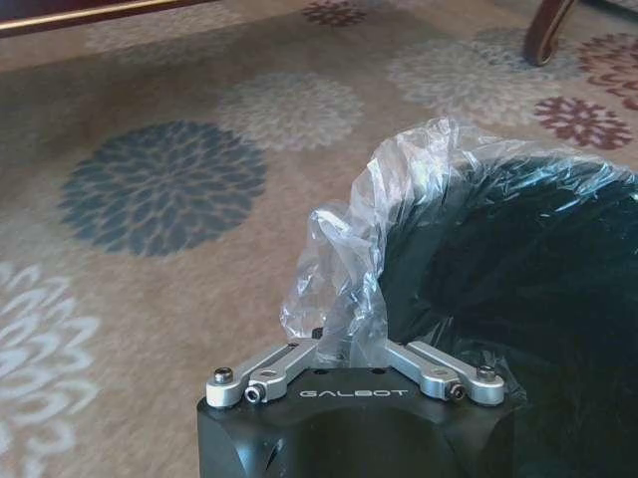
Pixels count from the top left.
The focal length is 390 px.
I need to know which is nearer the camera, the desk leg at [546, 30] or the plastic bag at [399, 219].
the plastic bag

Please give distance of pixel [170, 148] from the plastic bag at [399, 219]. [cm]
73.0 cm

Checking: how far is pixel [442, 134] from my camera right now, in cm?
20.7 cm

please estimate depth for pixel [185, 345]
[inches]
21.0 in

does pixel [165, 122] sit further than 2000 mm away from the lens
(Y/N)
N

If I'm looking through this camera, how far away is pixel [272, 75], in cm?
100.0 cm

